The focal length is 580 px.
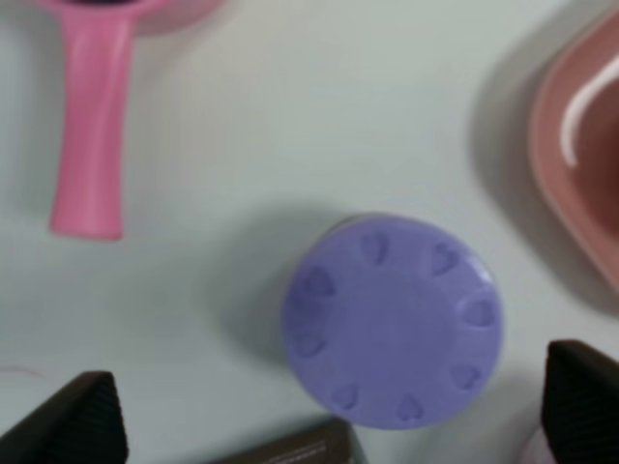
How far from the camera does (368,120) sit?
0.797 feet

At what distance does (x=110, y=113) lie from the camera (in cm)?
19.5

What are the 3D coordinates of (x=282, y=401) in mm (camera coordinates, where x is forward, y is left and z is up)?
(266, 14, -75)

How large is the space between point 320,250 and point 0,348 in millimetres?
170

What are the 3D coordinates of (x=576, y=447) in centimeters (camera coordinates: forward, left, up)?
(10.2, -4.5, -3.6)

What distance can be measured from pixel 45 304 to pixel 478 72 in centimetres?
21.2

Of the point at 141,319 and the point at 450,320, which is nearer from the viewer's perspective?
the point at 450,320

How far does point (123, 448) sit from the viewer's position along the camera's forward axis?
4.49 inches

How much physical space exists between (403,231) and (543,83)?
0.082 m

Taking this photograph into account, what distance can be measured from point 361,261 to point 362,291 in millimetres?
10

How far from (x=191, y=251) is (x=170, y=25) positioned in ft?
0.310

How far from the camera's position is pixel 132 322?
264 millimetres

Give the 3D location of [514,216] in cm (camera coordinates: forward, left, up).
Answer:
(24.6, -8.3, 0.8)

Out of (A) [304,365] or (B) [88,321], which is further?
(B) [88,321]

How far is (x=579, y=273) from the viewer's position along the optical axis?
0.247m

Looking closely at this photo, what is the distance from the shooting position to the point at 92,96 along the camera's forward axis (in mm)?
193

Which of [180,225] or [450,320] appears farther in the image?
[180,225]

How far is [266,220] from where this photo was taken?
0.252 metres

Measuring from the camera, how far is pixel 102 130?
19.4 cm

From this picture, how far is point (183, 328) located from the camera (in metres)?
0.263

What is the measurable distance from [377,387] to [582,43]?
5.60 inches
